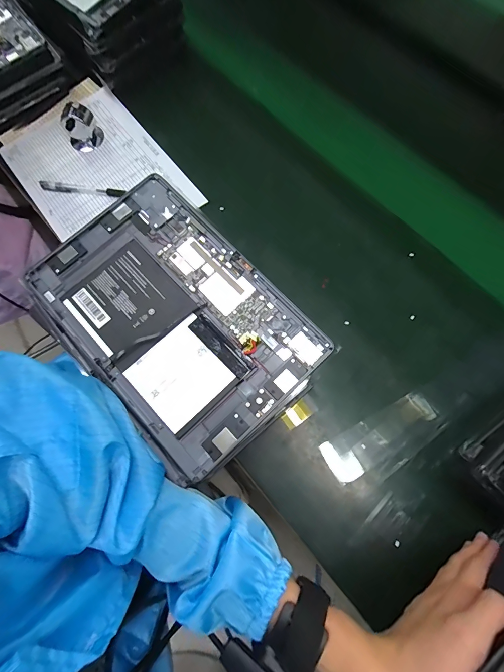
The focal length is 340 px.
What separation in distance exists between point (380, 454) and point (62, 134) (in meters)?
0.662

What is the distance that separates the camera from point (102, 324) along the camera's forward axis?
321mm

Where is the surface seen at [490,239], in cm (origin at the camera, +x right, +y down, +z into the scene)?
(49.8, -20.2, 71.3)

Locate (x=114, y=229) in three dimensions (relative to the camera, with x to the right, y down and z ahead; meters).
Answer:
(-0.139, -0.107, 0.344)

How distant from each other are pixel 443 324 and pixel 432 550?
0.260 meters

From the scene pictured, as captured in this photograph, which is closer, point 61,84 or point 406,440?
point 406,440

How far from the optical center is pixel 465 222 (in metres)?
0.712

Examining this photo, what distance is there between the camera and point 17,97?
0.536 metres

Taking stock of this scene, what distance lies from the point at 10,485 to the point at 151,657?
0.213m

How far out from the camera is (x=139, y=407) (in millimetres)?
300

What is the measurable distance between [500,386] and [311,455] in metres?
0.249

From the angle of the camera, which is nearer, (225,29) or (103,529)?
(103,529)

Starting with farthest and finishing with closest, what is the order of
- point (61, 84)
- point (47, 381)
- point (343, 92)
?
point (343, 92) > point (61, 84) > point (47, 381)

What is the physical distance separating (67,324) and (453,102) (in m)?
0.749

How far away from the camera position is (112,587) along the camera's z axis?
0.258 metres

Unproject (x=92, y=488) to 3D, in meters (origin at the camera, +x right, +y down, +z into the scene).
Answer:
(-0.111, 0.106, 0.237)

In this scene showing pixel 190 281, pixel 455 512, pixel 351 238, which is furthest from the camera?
pixel 351 238

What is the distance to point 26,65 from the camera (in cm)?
52.4

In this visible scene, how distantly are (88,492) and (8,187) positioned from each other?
2.439 ft

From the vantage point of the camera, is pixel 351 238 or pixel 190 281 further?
pixel 351 238

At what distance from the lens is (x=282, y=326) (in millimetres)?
312

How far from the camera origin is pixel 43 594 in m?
0.221

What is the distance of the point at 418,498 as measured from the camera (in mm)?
391
